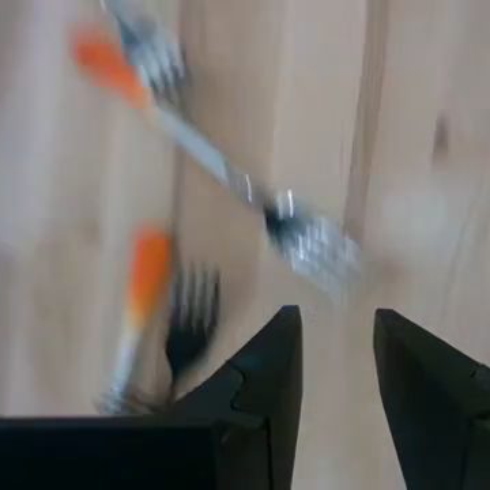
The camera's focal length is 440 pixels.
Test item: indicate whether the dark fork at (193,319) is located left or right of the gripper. My answer: left.
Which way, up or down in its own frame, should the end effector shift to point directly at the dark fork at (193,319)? Move the gripper down.
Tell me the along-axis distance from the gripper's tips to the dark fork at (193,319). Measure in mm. The dark fork at (193,319) is 119 mm ahead.
